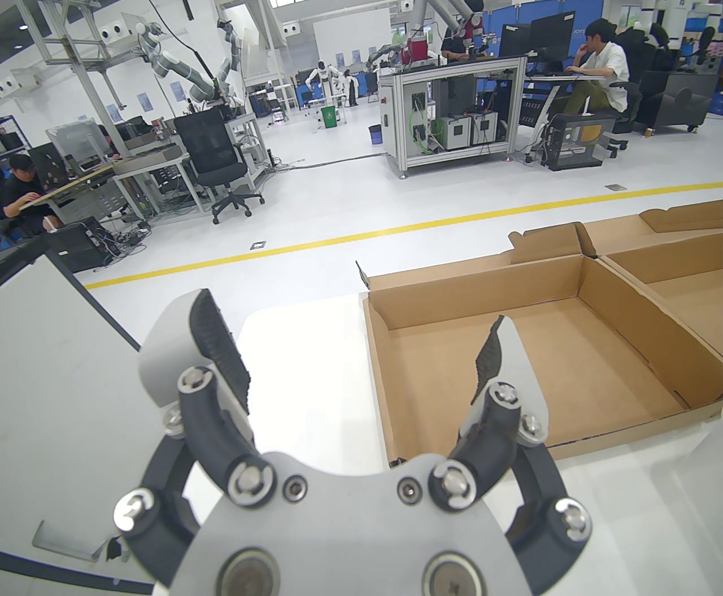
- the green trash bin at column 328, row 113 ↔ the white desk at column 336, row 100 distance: 601 millimetres
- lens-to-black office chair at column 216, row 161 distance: 2909 millimetres
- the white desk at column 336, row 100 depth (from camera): 5836 millimetres
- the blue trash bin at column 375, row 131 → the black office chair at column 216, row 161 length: 2445 millimetres
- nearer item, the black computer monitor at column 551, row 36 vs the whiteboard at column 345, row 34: the black computer monitor
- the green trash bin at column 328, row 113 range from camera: 5544 millimetres
